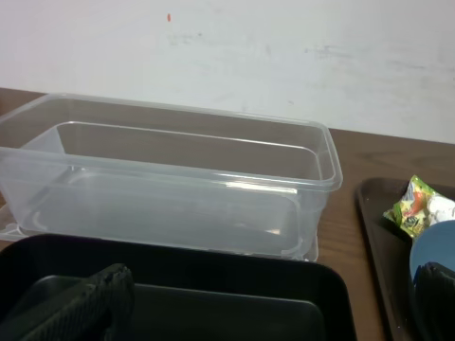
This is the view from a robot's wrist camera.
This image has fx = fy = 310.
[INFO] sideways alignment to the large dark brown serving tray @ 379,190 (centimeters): right: 15
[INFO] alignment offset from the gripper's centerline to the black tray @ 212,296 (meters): left: 0.05, down: 0.14
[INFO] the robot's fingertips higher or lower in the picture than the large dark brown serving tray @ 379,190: lower
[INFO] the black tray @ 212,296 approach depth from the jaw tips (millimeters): 118
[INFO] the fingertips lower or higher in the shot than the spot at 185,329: higher
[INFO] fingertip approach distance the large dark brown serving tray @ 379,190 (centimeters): 30
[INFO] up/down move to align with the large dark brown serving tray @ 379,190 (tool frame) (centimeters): down: 14
